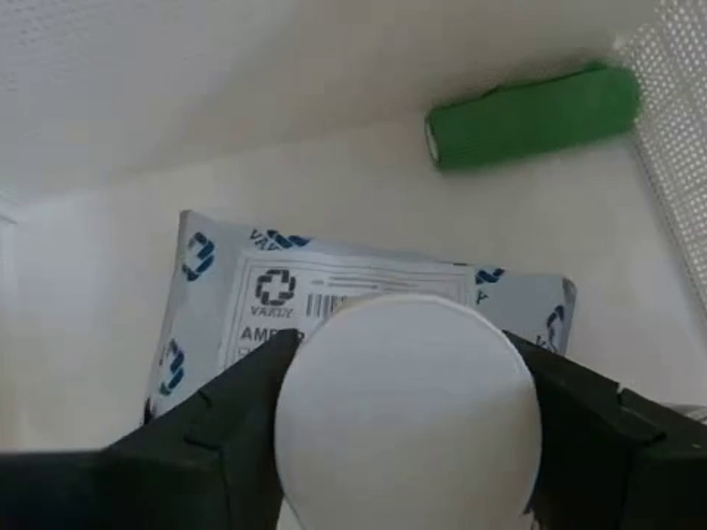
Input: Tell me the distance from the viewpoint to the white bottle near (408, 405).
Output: In this image, the depth of the white bottle near (408, 405) is roughly 7.8 cm.
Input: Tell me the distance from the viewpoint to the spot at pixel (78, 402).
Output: In this image, the depth of the spot at pixel (78, 402) is roughly 22.9 cm.
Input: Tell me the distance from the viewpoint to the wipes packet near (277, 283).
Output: In this image, the depth of the wipes packet near (277, 283) is roughly 20.1 cm.
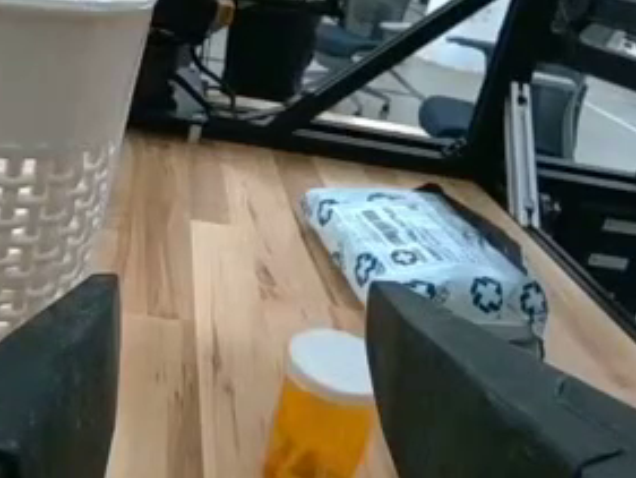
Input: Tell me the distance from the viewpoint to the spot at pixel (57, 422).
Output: In this image, the depth of the spot at pixel (57, 422) is roughly 7.0 cm.
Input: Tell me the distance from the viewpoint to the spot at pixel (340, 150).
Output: In this image, the depth of the spot at pixel (340, 150) is roughly 77.9 cm.
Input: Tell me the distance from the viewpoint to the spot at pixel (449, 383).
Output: In this image, the depth of the spot at pixel (449, 383) is roughly 8.4 cm.
